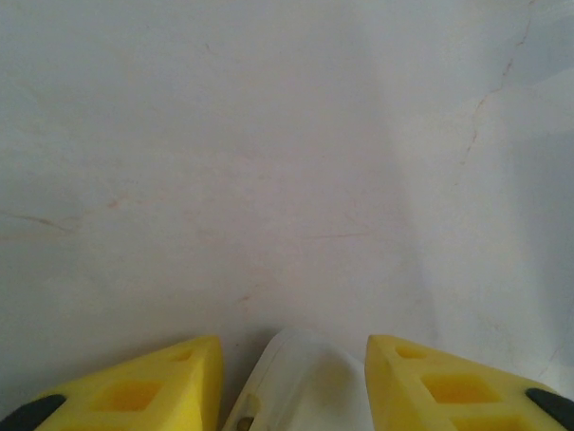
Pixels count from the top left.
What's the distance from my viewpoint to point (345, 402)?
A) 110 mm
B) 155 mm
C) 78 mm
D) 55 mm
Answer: A)
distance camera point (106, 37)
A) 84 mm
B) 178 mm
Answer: A)
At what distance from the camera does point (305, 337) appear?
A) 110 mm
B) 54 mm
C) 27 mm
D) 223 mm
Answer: A)
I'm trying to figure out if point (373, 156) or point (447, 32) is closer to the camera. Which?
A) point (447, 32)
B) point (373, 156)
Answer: B)
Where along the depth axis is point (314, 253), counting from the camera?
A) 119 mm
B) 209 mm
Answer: A)
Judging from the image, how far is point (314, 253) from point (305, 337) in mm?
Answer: 26 mm.
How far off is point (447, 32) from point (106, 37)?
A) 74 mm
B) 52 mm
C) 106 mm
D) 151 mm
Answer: D)
